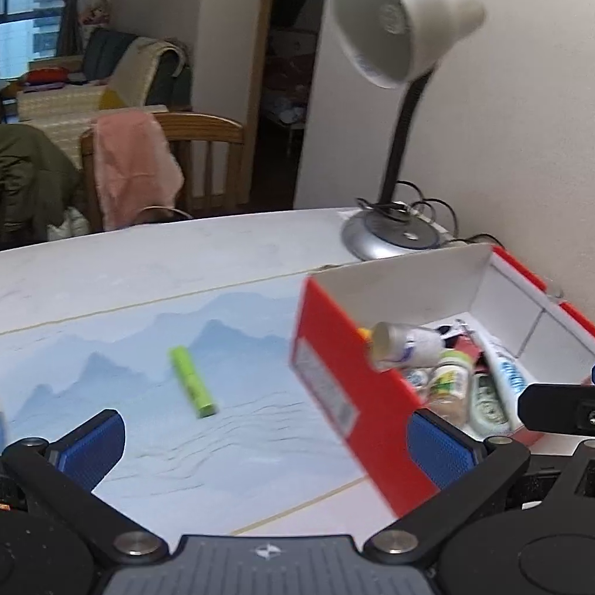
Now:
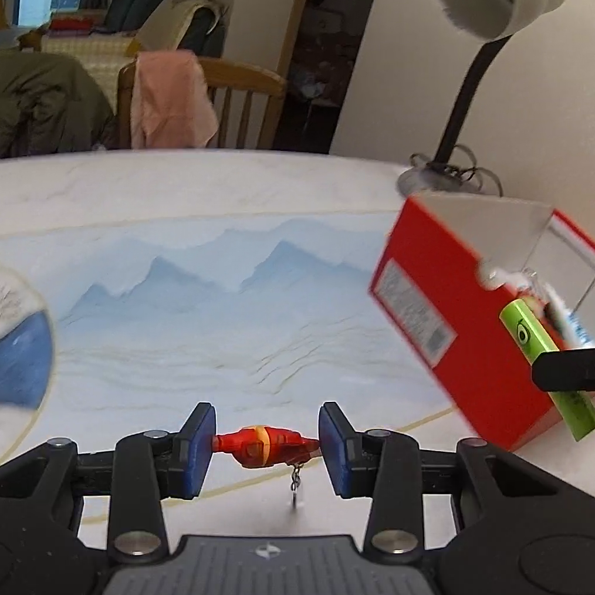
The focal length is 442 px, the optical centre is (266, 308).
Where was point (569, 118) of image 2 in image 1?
[518, 134]
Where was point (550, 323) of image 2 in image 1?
[487, 372]
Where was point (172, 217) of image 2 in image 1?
[110, 308]
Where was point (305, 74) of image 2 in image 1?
[282, 100]
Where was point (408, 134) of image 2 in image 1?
[368, 165]
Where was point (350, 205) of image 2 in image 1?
[285, 267]
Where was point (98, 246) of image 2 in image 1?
[44, 345]
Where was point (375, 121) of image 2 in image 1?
[335, 156]
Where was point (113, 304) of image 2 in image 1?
[54, 403]
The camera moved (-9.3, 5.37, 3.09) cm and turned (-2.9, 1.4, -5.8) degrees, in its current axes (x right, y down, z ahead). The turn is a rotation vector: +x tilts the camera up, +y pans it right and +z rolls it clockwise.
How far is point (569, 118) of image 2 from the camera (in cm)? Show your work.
Same point in image 1: (518, 134)
Lens distortion: too large to triangulate
Depth ~ 60.6 cm
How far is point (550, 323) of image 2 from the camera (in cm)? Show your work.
Same point in image 1: (487, 372)
Lens distortion: too large to triangulate
Depth ~ 41.1 cm
